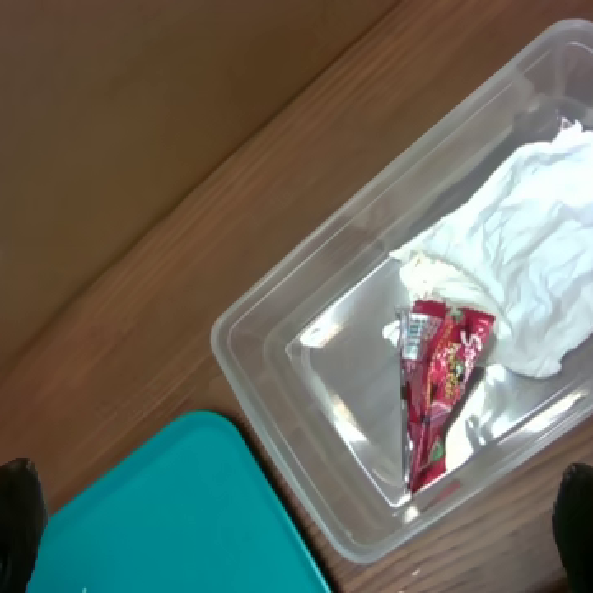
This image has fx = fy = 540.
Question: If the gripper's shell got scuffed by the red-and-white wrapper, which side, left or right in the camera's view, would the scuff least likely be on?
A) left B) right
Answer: A)

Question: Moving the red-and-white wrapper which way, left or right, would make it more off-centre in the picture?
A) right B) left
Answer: A)

